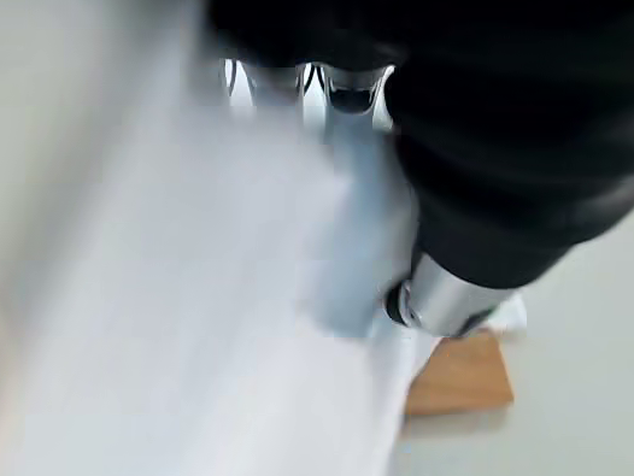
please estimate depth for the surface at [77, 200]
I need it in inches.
Around 4.4 in.
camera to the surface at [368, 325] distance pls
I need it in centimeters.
Around 14.3 cm.
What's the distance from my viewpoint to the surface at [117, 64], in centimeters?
Around 10.5 cm.
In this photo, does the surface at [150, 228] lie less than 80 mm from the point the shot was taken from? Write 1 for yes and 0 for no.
0
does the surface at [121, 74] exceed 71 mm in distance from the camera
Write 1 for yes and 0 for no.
1
